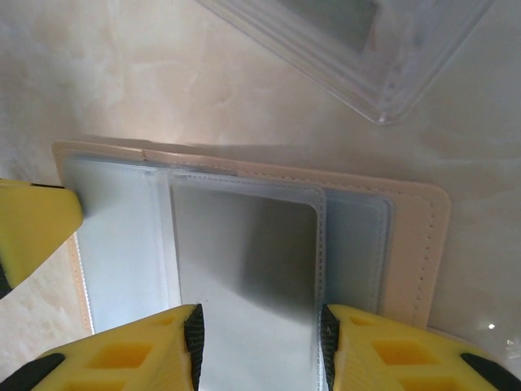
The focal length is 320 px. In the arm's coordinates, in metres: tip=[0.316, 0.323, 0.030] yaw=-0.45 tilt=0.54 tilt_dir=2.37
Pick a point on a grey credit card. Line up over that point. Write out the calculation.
Grey credit card: at (248, 261)
Going straight down, the gripper lands at: (288, 290)
Error right in the picture ≈ -0.016 m
Error up in the picture ≈ 0.007 m
Picture right, in the arm's axes = (cos(yaw), sin(yaw)) = (cos(-0.45), sin(-0.45)) = (0.900, -0.435)
Picture up, in the arm's axes = (-sin(yaw), cos(yaw)) = (0.435, 0.900)
Move = error right · picture right + error up · picture up = -0.016 · (0.900, -0.435) + 0.007 · (0.435, 0.900) = (-0.011, 0.013) m
Goal = tip + move = (0.316, 0.323) + (-0.011, 0.013) = (0.305, 0.336) m
Distance to move = √((-0.011)² + 0.013²) = 0.017 m
Lined up already (within 0.02 m)? 0.017 < 0.02, so yes
